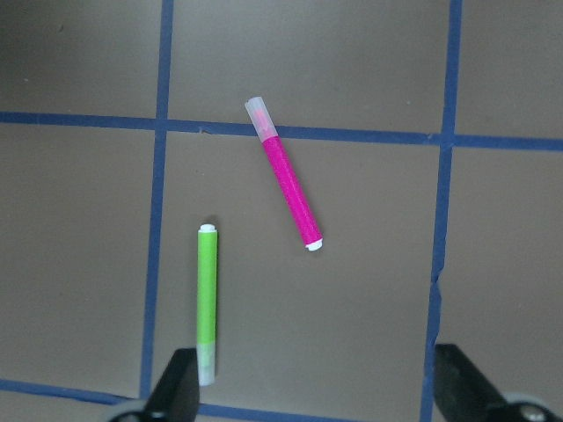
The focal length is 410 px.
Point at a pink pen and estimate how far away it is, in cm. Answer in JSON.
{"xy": [296, 200], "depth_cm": 33.5}
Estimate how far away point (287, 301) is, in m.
0.34
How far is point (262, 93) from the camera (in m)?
0.35
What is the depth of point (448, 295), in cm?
33.4
